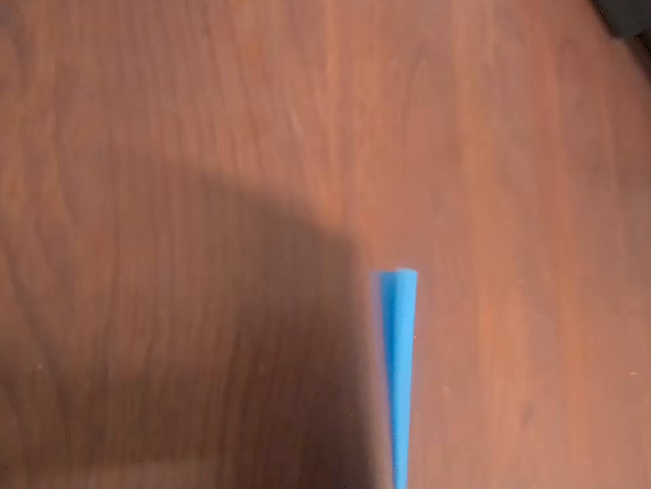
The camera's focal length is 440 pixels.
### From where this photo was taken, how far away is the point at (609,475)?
191 millimeters.

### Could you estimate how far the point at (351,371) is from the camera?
127 millimeters.

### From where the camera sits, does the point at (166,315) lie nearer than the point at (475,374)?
Yes.

